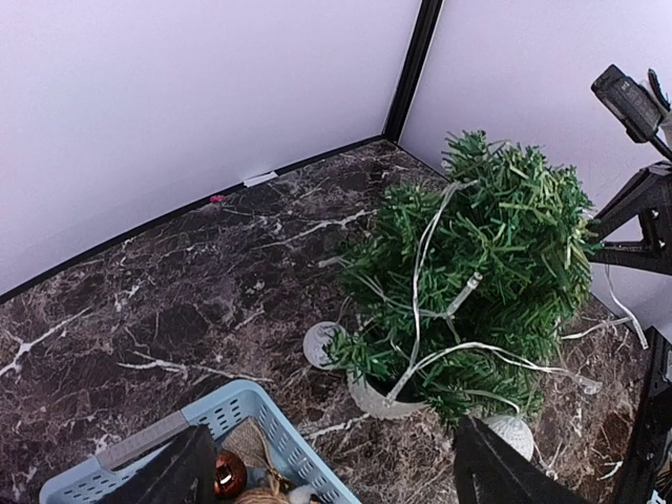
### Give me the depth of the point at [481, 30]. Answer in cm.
55.7 cm

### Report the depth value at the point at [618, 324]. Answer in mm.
494 mm

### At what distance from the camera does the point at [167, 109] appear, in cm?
41.0 cm

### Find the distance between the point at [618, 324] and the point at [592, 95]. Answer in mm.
409 mm

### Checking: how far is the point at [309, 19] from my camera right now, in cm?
46.4 cm

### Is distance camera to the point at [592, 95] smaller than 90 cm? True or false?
true

